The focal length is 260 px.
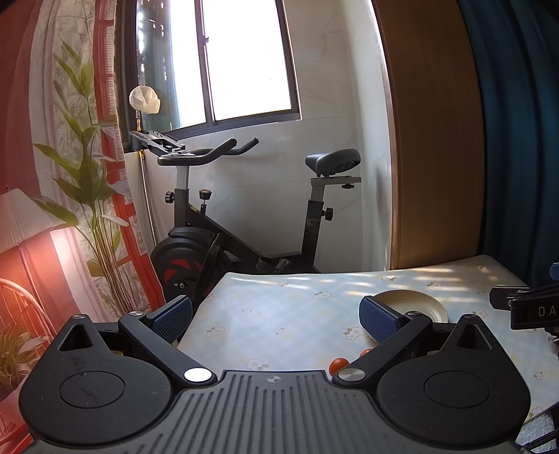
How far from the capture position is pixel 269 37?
1.145m

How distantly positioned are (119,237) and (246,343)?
56.2 cm

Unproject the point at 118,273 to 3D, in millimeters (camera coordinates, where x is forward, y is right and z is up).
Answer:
(739, -508, -123)

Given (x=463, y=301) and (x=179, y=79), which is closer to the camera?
(x=463, y=301)

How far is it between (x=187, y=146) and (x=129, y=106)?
56.9 centimetres

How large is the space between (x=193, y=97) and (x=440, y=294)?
1.530 metres

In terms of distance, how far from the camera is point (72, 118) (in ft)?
1.727

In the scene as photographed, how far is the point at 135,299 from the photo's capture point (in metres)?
0.805

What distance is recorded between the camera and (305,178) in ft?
4.256

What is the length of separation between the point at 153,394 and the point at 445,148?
2.677 feet

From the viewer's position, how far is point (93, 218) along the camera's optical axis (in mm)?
642

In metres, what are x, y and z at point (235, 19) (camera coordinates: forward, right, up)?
(1.110, -0.224, 1.254)

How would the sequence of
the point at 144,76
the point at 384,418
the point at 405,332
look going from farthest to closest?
the point at 144,76, the point at 405,332, the point at 384,418

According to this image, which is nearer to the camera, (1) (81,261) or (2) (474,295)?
(2) (474,295)

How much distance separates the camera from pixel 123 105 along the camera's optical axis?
128.9cm

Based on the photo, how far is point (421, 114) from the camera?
58.1 cm

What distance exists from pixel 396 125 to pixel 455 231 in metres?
0.385

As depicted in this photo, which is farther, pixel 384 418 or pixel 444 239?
pixel 444 239

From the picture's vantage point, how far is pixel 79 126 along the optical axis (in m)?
0.559

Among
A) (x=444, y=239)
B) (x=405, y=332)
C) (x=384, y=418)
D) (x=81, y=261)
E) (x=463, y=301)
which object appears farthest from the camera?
(x=444, y=239)

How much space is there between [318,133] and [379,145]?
436 mm

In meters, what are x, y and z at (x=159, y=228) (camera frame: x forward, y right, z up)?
(1.433, -0.672, 0.046)

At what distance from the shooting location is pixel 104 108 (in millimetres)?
657
